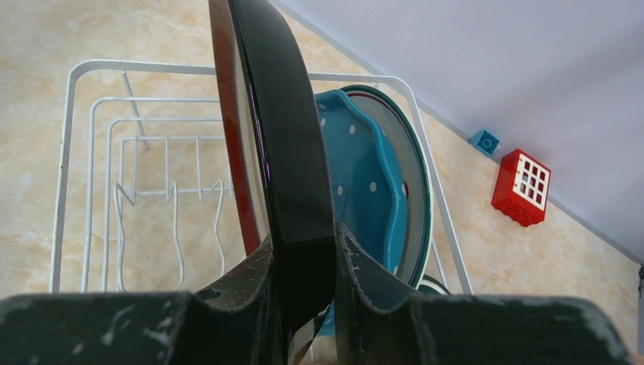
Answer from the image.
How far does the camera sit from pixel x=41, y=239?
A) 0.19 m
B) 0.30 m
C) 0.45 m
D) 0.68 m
B
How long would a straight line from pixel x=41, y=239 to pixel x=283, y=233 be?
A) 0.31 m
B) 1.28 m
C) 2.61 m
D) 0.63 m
A
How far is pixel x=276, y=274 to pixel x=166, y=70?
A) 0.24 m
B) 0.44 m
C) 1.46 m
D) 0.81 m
A
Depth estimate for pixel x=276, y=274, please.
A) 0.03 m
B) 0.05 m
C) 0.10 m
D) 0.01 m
C
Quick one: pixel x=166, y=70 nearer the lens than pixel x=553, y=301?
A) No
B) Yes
A
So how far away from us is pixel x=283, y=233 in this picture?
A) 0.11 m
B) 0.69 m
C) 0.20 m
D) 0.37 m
A
